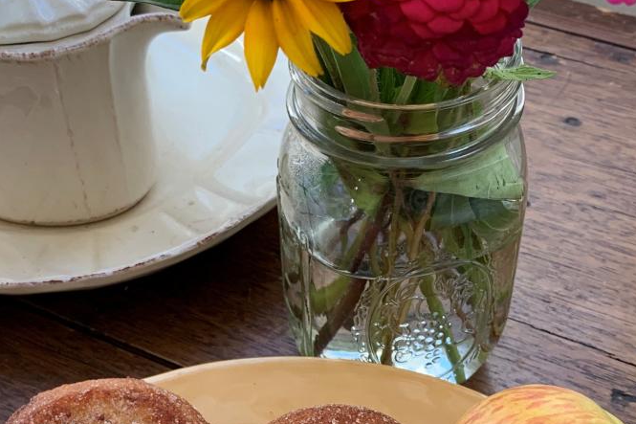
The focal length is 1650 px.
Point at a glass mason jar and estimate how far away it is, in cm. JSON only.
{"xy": [403, 222], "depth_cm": 51.9}
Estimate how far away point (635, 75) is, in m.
0.731
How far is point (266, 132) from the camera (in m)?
0.685
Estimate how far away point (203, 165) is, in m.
0.674
